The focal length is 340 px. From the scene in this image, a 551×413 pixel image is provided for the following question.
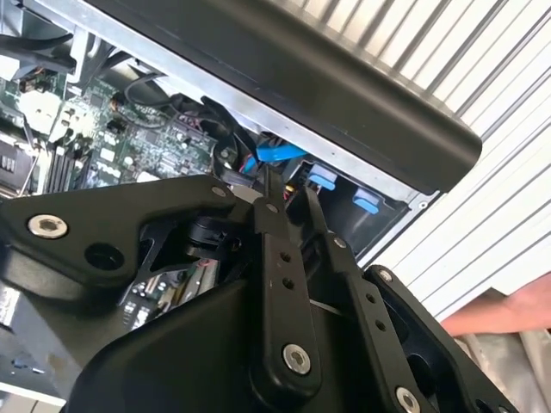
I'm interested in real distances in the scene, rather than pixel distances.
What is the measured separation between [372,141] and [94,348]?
5.92 inches

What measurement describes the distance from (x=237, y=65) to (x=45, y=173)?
0.320 m

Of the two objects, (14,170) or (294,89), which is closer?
(294,89)

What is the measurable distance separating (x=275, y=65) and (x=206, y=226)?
0.088 meters

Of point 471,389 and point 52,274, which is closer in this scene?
point 52,274

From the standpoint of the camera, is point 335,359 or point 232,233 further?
point 232,233

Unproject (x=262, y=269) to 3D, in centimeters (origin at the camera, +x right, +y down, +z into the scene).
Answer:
(-0.3, 1.6, 8.7)

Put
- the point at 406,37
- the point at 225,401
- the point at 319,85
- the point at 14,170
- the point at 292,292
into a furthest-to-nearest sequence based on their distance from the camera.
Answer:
the point at 14,170, the point at 406,37, the point at 319,85, the point at 292,292, the point at 225,401

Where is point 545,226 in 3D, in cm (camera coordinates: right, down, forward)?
(30.9, 2.5, 38.4)

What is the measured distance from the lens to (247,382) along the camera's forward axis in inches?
2.58

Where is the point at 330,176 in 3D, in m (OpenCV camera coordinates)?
(0.033, -0.017, 0.202)

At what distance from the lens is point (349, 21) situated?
283 mm

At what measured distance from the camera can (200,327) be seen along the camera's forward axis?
72 millimetres

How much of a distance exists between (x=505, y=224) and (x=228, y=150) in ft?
1.060

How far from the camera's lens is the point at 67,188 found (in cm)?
35.1

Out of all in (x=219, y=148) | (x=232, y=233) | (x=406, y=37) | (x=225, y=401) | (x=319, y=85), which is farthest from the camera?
(x=219, y=148)

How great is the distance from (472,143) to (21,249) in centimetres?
19.3

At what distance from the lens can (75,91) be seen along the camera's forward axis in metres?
0.181

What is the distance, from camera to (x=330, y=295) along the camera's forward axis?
0.346ft

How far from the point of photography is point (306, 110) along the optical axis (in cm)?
16.7

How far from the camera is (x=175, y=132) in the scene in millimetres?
340

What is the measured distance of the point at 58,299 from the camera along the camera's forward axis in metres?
0.066
